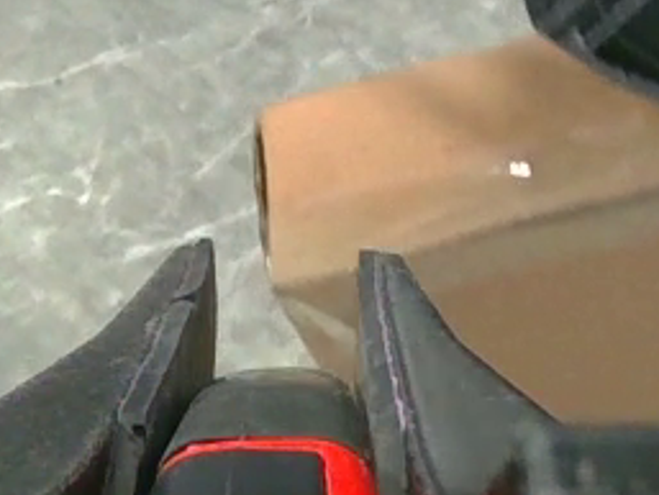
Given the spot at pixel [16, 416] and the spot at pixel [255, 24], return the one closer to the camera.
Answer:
spot at pixel [16, 416]
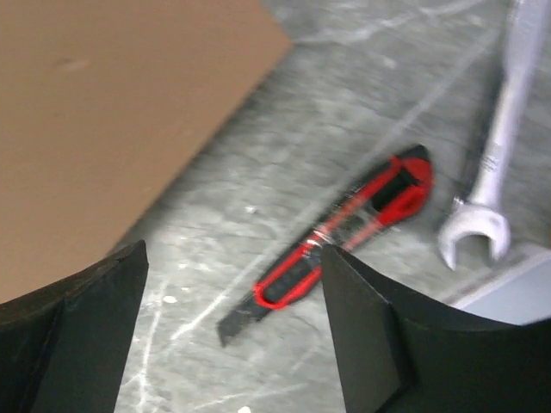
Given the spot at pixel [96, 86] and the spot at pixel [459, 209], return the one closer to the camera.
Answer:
spot at pixel [96, 86]
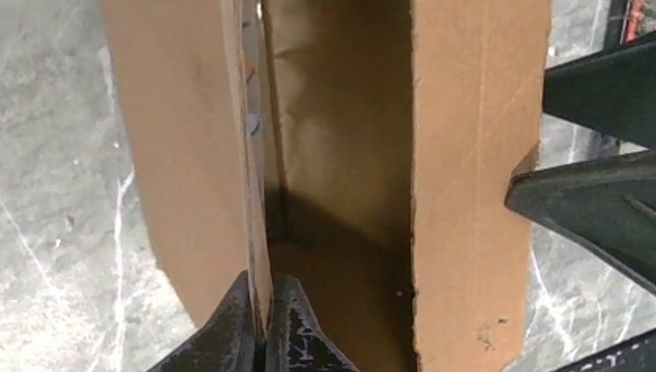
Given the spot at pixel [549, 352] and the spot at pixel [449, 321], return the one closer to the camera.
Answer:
spot at pixel [449, 321]
